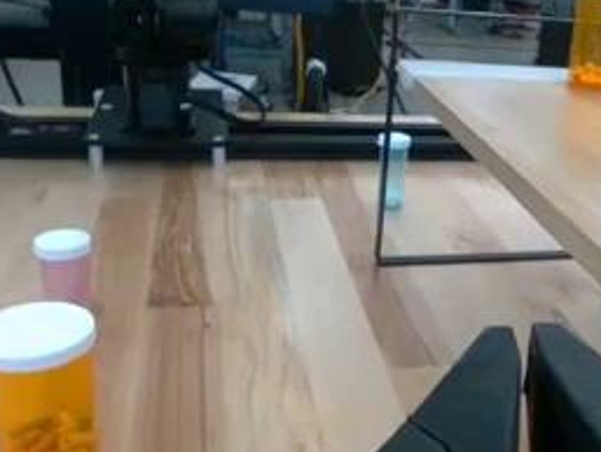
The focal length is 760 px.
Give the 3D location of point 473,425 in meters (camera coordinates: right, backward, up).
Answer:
(0.017, -0.071, -0.019)

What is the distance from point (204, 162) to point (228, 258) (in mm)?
218

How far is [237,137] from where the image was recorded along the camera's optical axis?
0.777m

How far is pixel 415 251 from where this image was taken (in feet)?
1.885

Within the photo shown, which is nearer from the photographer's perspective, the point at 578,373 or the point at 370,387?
the point at 578,373

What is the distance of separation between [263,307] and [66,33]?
2.442ft

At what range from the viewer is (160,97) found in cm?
73.4

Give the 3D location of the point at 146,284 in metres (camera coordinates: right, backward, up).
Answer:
(-0.097, -0.519, -0.038)

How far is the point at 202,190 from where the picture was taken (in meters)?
0.678

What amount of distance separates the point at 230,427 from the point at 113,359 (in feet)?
0.297

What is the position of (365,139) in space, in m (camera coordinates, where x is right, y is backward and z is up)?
(0.070, -0.792, 0.090)

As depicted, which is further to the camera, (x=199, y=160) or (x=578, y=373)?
(x=199, y=160)

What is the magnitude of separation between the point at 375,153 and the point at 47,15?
575 millimetres

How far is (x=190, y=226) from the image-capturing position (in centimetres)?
60.7

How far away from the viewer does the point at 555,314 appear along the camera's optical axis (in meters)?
0.482

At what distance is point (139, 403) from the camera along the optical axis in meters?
0.398

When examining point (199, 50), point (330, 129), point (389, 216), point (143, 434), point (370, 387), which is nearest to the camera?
point (143, 434)

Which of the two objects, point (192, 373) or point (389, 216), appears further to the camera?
point (389, 216)

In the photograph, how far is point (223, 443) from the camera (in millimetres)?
368

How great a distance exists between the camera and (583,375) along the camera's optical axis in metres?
0.081

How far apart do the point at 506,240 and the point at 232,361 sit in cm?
26.8

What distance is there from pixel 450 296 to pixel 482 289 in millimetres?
28

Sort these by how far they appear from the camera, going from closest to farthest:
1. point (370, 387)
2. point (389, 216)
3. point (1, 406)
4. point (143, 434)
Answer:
point (1, 406)
point (143, 434)
point (370, 387)
point (389, 216)
